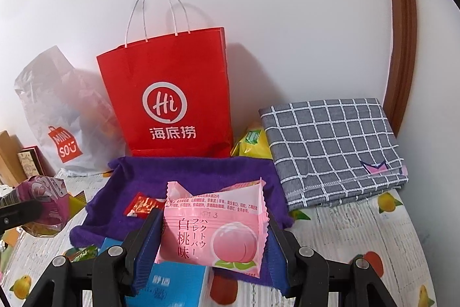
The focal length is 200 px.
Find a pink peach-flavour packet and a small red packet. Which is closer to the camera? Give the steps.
Pink peach-flavour packet: at (214, 229), depth ~ 9.7 cm
Small red packet: at (142, 205), depth ~ 33.3 cm
Compare the depths: 9.7 < 33.3
Closer to the camera: pink peach-flavour packet
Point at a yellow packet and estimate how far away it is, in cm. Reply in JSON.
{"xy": [251, 139], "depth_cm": 40.6}
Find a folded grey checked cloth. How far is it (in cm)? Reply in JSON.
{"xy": [331, 144], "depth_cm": 36.7}
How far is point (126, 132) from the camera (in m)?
0.398
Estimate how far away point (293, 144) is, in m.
0.369
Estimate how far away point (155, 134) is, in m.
0.396
